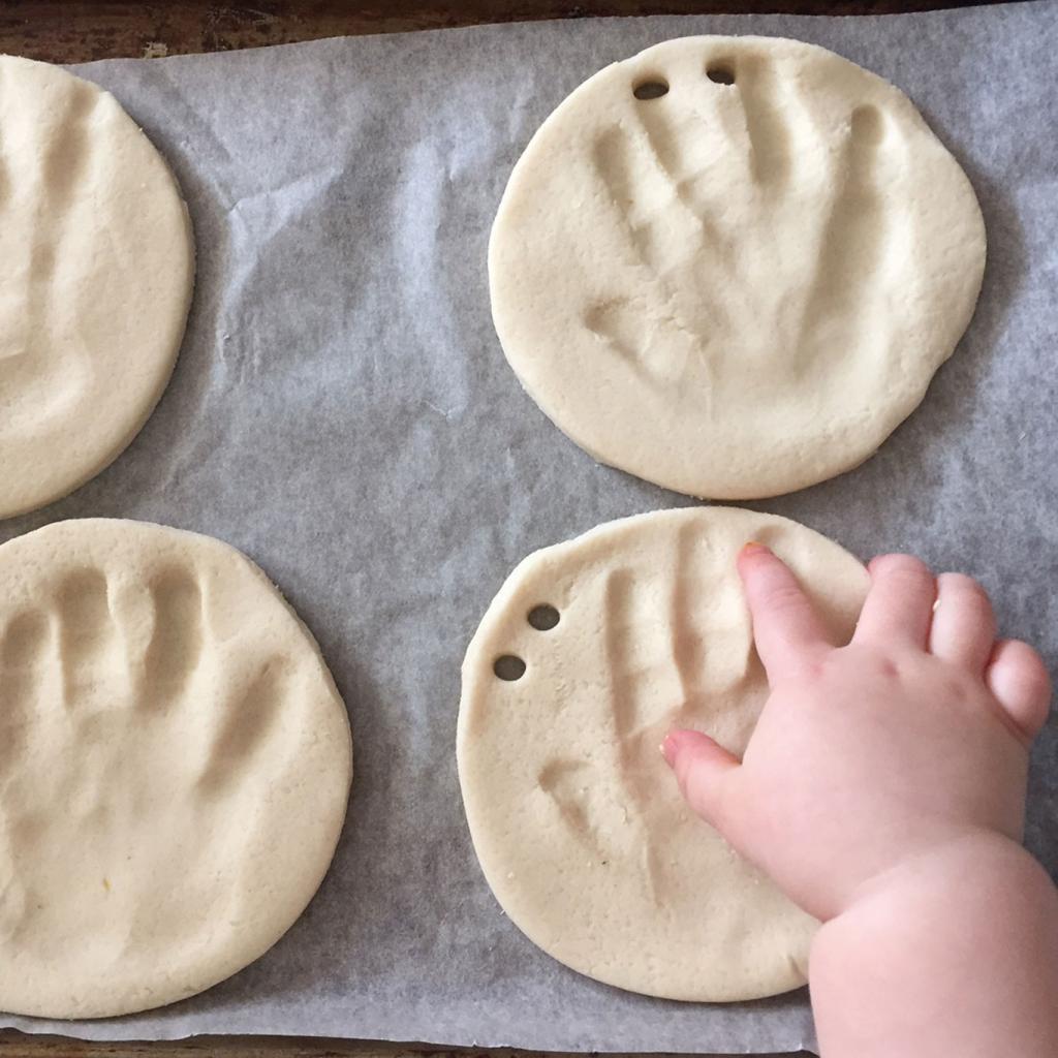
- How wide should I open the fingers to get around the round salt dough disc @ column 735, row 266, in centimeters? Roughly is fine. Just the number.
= 9
